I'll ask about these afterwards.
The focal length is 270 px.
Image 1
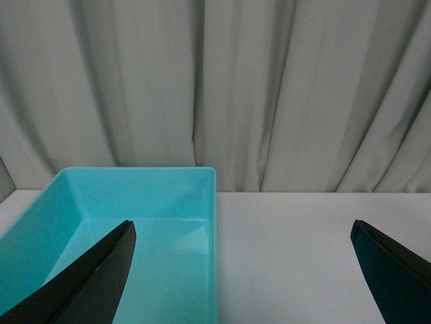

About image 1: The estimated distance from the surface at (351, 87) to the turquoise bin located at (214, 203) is 10.7 in.
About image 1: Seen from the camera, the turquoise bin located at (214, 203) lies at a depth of 13.9 in.
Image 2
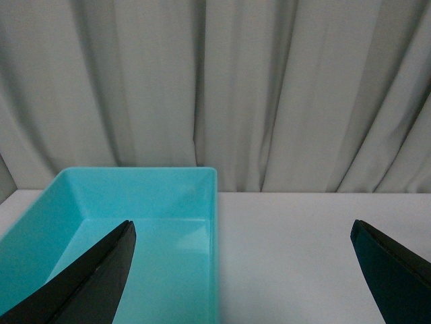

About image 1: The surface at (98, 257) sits 3.0 in from the camera.
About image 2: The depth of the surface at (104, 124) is 17.7 in.
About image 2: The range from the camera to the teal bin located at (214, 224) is 12.8 in.
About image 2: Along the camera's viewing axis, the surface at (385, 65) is 16.1 in out.
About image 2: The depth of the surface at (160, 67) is 15.4 in.
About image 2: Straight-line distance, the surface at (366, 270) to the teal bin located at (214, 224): 9.5 in.
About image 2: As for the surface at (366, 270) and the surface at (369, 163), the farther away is the surface at (369, 163).
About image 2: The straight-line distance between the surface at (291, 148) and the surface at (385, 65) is 7.4 in.
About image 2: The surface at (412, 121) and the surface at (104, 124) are 20.7 in apart.
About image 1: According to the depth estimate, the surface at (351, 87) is 16.0 in from the camera.
